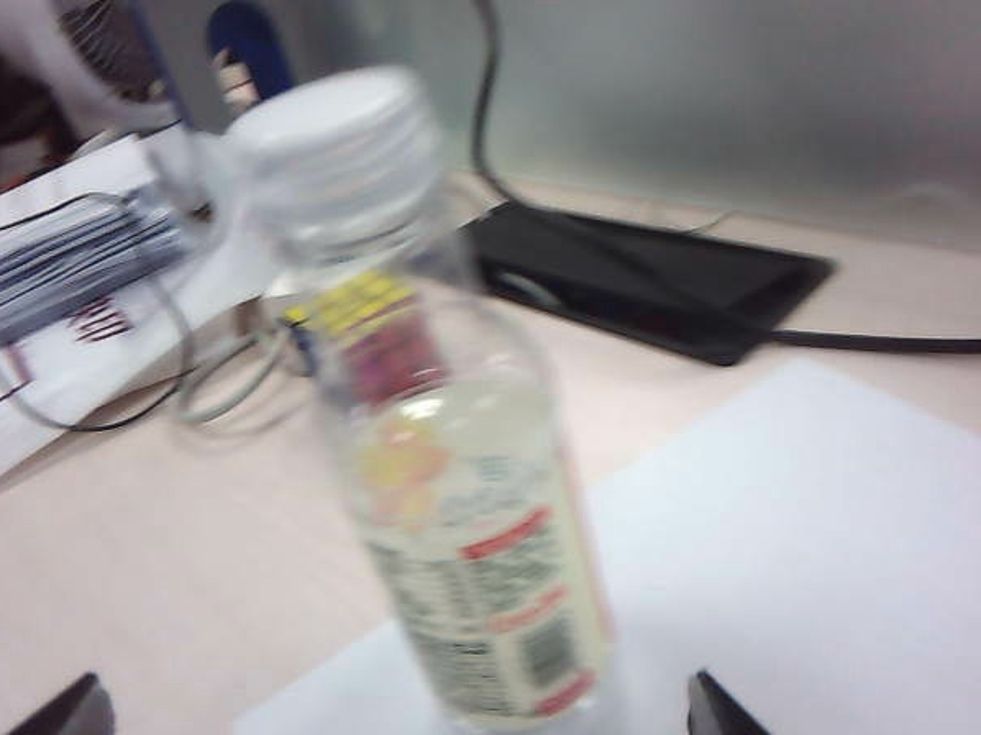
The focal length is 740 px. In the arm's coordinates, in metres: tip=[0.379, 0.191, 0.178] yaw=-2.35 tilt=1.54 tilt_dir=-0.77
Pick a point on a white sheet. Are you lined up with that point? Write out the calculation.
White sheet: at (793, 548)
Where the gripper would land if lowered straight down: below the picture
Offset right in the picture ≈ 0.098 m
Offset up in the picture ≈ 0.144 m
Picture right, in the arm's axes = (cos(yaw), sin(yaw)) = (cos(-2.35), sin(-2.35)) = (-0.703, -0.711)
Picture up, in the arm's axes = (-sin(yaw), cos(yaw)) = (0.711, -0.703)
Move = offset right × picture right + offset up × picture up = 0.098 × (-0.703, -0.711) + 0.144 × (0.711, -0.703) = (0.033, -0.171) m
New position = tip + move = (0.379, 0.191) + (0.033, -0.171) = (0.412, 0.020) m
Length of the move = √(0.033² + (-0.171)²) = 0.174 m
Lined up (within 0.02 m)? 0.174 ≥ 0.02, so no
